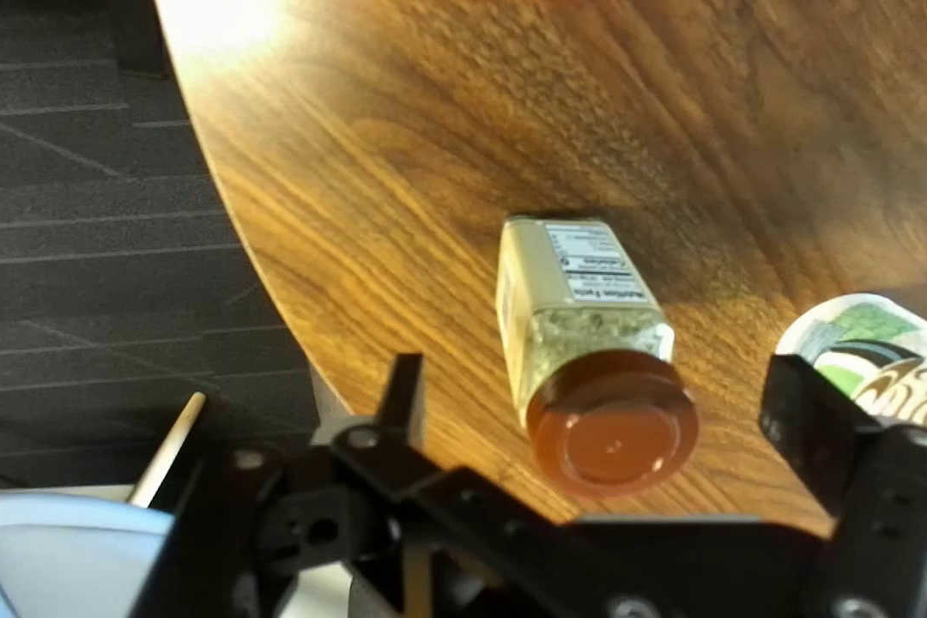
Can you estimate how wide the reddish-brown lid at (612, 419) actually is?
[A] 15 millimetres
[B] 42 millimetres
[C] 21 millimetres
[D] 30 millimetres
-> B
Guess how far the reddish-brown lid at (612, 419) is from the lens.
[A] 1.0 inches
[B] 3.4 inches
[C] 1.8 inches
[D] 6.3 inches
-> D
